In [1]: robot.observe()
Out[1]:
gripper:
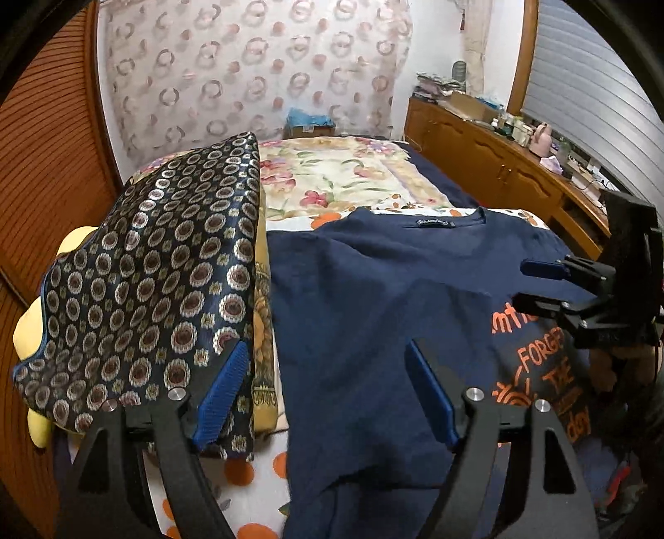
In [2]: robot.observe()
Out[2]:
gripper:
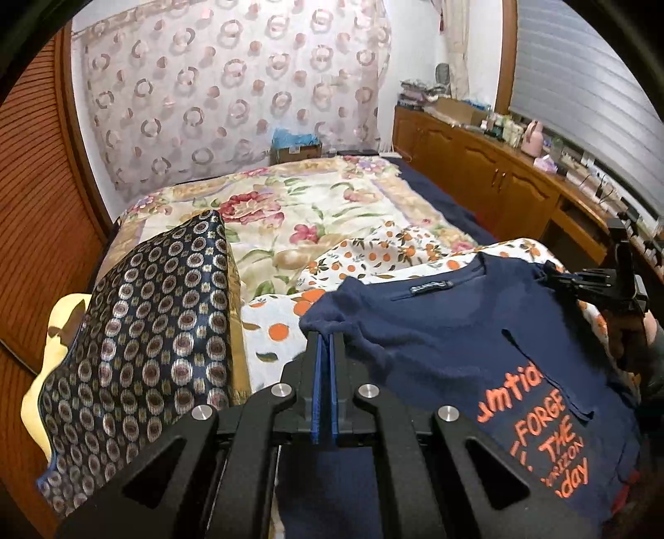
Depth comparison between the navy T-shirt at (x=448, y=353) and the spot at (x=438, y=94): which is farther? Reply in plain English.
In terms of distance to the camera, between the navy T-shirt at (x=448, y=353) and the spot at (x=438, y=94) the larger belongs to the spot at (x=438, y=94).
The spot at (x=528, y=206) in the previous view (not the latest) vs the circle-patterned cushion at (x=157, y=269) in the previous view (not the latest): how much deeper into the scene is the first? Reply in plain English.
From the camera, the spot at (x=528, y=206) in the previous view (not the latest) is more distant than the circle-patterned cushion at (x=157, y=269) in the previous view (not the latest) by 0.88m.
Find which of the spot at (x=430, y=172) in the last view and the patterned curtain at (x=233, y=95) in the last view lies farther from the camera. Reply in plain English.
Given the spot at (x=430, y=172) in the last view and the patterned curtain at (x=233, y=95) in the last view, the farther one from the lens is the spot at (x=430, y=172) in the last view.
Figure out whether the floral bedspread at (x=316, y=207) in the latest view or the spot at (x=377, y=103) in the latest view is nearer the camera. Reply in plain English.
Between the floral bedspread at (x=316, y=207) in the latest view and the spot at (x=377, y=103) in the latest view, the nearer to the camera turns out to be the floral bedspread at (x=316, y=207) in the latest view.
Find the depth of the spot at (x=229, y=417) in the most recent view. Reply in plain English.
The spot at (x=229, y=417) in the most recent view appears at a camera distance of 0.07m.
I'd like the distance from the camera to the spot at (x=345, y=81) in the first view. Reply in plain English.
The photo places the spot at (x=345, y=81) in the first view at a depth of 1.44m.
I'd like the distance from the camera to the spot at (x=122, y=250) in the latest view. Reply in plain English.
The camera sees the spot at (x=122, y=250) in the latest view at a depth of 0.65m.
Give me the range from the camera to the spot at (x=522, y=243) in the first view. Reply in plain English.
The spot at (x=522, y=243) in the first view is at a depth of 0.29m.
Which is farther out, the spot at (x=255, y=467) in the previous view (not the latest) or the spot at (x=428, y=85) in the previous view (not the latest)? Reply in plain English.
When the spot at (x=255, y=467) in the previous view (not the latest) and the spot at (x=428, y=85) in the previous view (not the latest) are compared by camera distance, the farther is the spot at (x=428, y=85) in the previous view (not the latest).
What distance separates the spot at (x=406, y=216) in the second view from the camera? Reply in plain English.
In camera coordinates, the spot at (x=406, y=216) in the second view has a depth of 0.86m.
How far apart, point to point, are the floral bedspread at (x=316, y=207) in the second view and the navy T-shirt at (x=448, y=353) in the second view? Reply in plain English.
The straight-line distance between the floral bedspread at (x=316, y=207) in the second view and the navy T-shirt at (x=448, y=353) in the second view is 0.75m.
